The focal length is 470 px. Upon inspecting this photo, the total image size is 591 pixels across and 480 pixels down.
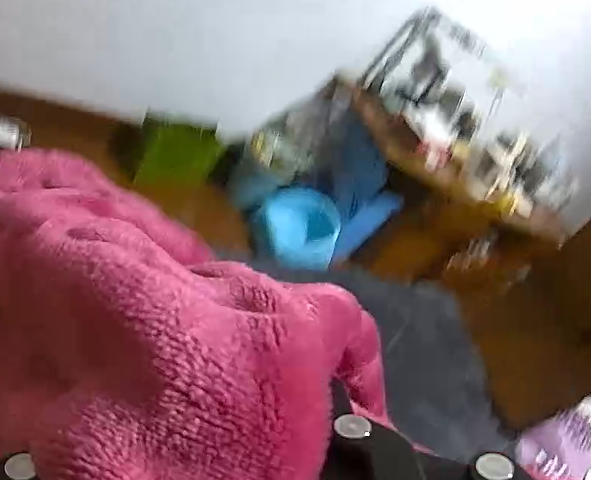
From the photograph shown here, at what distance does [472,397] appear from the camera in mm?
726

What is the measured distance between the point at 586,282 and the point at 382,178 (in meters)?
2.589

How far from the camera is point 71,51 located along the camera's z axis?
133.6cm

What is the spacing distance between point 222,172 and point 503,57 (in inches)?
53.70

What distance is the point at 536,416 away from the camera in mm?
2199

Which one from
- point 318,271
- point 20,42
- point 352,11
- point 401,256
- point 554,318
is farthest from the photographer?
point 554,318

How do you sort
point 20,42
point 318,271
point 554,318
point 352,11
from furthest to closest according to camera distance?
1. point 554,318
2. point 352,11
3. point 20,42
4. point 318,271

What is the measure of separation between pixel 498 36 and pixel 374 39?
0.607 meters

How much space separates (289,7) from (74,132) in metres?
0.883

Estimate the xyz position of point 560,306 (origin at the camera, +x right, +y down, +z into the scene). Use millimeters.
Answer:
(2125, 553, 3311)

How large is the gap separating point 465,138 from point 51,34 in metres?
1.723

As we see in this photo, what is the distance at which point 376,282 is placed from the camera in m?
0.771

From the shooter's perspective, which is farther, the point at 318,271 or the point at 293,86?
the point at 293,86

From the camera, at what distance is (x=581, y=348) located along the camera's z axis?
302.4 cm

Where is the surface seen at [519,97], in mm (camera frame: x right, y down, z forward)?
(1139, -694, 2089)

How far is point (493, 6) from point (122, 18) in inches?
56.66

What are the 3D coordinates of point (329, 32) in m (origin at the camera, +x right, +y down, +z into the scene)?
(0.133, -0.748, 1.578)

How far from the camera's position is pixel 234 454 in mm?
70

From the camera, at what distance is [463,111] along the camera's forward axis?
79.21 inches

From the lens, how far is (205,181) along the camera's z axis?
1.796m

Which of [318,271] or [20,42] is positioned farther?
[20,42]

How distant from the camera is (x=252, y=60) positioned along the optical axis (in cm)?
158.7
